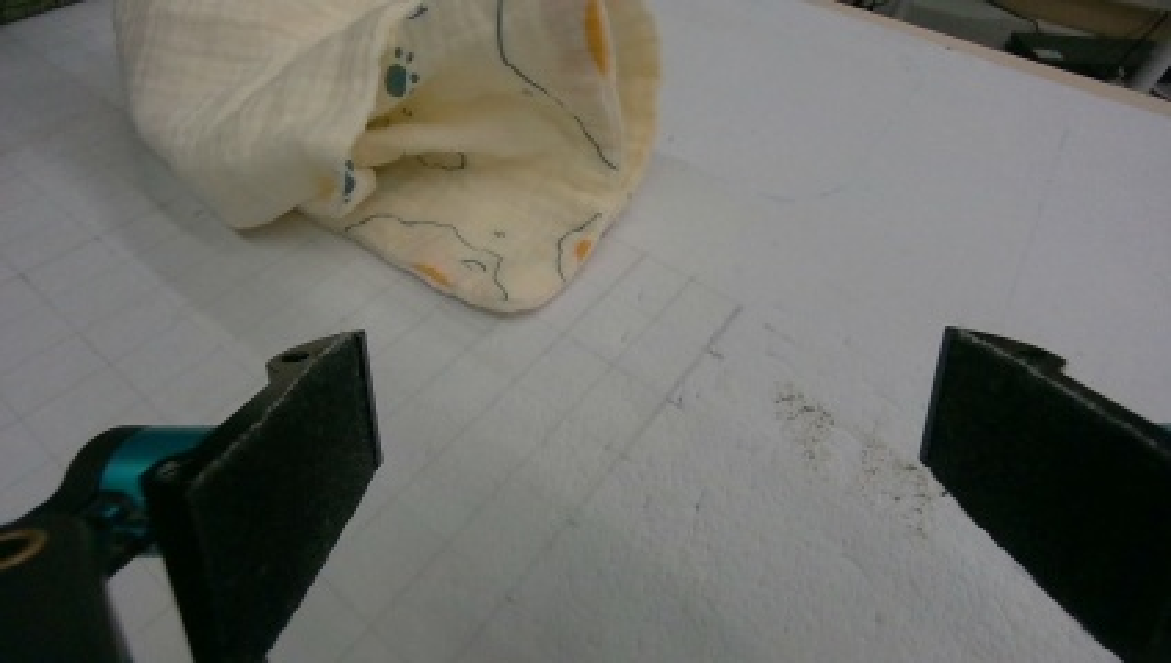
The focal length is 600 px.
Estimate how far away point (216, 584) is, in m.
0.06
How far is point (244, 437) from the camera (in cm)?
6.4
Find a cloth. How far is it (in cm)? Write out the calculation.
Pixel: (432, 120)
Opposite edges: (164, 156), (647, 156)
Apparent span = 647 - 164 = 483 px
Actual span ≈ 17.5 cm
Distance = focal length * actual span / apparent span = 600 * 17.5 / 483 = 21.7 cm
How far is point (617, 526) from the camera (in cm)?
15.5
